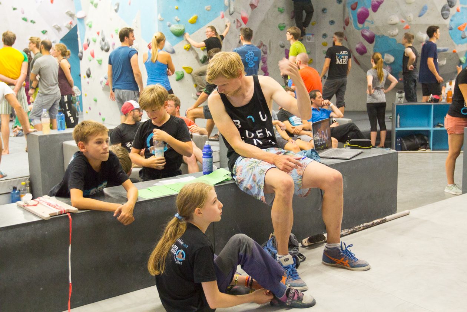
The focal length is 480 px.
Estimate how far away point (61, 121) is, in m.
5.91
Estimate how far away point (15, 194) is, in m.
5.70
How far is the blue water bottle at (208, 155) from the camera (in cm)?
345.1
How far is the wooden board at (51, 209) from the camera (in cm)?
252.9
